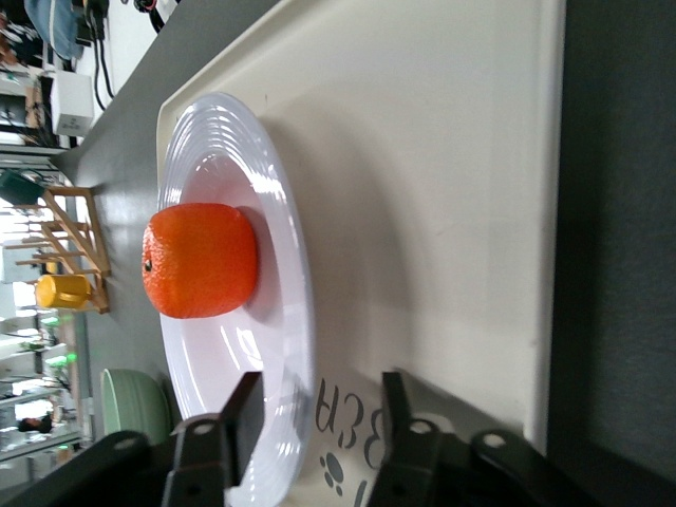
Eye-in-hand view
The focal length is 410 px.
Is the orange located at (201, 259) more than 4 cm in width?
Yes
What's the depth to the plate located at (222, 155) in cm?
23.1 cm
